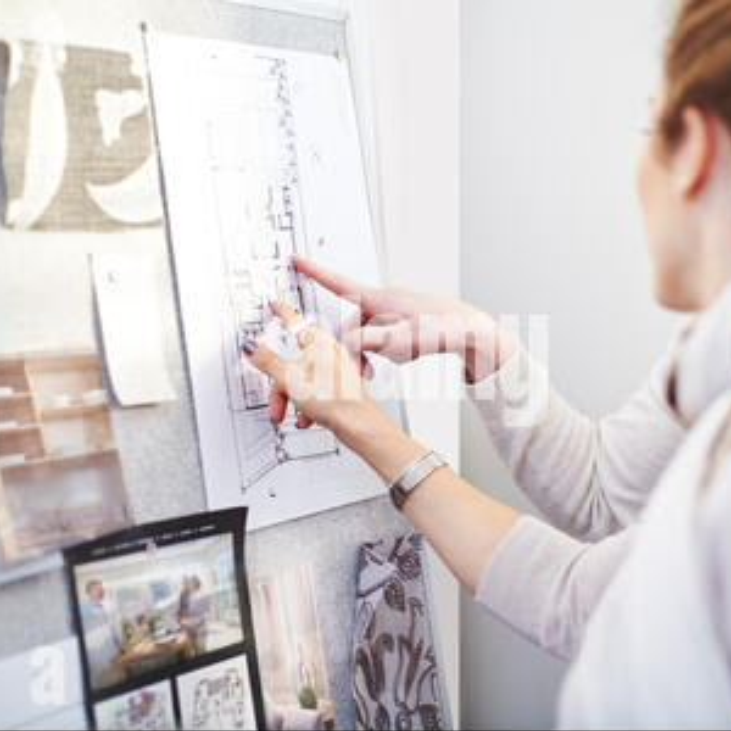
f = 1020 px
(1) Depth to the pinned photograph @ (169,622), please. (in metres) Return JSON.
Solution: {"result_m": 0.801}
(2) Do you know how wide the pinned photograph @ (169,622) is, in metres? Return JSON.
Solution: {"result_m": 0.166}
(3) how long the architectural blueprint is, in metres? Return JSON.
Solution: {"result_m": 0.399}
